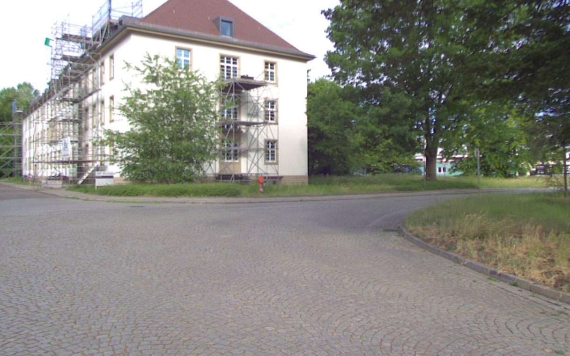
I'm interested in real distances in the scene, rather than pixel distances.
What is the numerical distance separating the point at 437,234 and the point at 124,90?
26.6 metres

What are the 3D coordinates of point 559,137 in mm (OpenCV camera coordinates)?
(12201, -1763, 21164)

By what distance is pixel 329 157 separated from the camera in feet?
188

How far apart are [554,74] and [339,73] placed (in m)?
27.9

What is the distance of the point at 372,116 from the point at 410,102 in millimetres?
3212

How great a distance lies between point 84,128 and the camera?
46.3 metres

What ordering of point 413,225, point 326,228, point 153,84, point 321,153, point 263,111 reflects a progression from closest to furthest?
point 413,225
point 326,228
point 153,84
point 263,111
point 321,153

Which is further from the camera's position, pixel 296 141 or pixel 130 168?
pixel 296 141

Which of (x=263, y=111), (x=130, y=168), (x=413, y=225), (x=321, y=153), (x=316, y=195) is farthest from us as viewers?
(x=321, y=153)

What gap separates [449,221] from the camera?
452 inches

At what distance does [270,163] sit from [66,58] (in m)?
22.0

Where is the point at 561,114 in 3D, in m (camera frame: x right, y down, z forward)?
(13.92, -3.15, 23.91)

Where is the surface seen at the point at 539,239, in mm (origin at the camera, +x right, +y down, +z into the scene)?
(4149, 968, 7809)

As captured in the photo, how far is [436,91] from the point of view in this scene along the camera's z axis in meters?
40.1

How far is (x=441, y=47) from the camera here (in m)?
8.16

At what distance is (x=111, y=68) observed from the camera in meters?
39.1

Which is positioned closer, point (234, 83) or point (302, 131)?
point (234, 83)

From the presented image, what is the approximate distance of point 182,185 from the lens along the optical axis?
27.4 meters

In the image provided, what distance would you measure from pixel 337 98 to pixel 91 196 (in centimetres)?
1721

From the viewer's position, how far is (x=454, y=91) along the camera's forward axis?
33.4 m

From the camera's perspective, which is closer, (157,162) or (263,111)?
(157,162)

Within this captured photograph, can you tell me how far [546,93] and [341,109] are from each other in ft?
83.3

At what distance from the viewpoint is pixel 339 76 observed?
3442 centimetres
